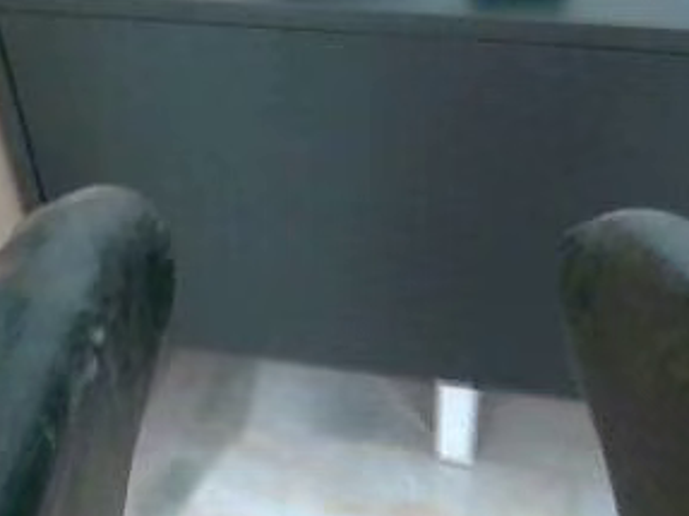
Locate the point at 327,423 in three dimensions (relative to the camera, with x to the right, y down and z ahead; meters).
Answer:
(-0.021, 0.193, 1.130)

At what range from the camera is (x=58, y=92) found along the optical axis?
0.741 m

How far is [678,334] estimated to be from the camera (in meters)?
0.075

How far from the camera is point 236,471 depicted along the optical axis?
3.524ft

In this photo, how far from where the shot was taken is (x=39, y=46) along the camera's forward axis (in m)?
0.717

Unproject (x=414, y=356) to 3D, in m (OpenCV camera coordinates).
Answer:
(0.058, 0.084, 0.834)

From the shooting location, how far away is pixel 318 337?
33.23 inches

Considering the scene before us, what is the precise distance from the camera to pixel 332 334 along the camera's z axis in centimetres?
83.8

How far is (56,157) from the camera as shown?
78.1 cm

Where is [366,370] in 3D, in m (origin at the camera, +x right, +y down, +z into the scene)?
(0.018, 0.100, 0.857)

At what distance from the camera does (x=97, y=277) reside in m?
0.076

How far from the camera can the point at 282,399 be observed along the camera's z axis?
116.2cm
